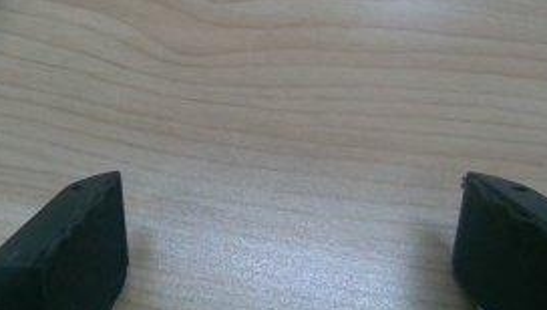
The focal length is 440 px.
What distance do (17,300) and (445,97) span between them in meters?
0.120

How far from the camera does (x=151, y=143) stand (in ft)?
0.392

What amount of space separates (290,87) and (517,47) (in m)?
0.075

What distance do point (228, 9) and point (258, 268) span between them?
0.291ft

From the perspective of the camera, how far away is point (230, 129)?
0.403ft

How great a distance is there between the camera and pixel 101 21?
143mm

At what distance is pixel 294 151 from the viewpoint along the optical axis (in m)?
0.120

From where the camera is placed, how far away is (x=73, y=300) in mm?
65

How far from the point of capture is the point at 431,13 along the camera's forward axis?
0.492 feet

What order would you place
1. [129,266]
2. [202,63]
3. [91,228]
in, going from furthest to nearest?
[202,63]
[129,266]
[91,228]

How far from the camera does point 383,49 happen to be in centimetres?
14.1

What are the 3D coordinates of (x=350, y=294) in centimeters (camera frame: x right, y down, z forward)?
(1.8, 3.2, 10.1)

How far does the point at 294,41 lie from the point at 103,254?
92 millimetres

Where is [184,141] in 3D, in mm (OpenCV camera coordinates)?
(-25, -4, 120)

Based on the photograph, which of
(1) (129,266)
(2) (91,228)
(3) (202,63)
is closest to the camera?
(2) (91,228)

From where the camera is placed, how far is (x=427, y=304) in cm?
10.1

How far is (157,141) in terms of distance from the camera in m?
0.120

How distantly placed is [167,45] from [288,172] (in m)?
0.058

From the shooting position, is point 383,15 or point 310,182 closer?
point 310,182

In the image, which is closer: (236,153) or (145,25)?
(236,153)

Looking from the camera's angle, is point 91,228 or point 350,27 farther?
point 350,27

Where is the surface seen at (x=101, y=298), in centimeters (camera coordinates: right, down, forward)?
(-3.1, 2.6, 7.6)
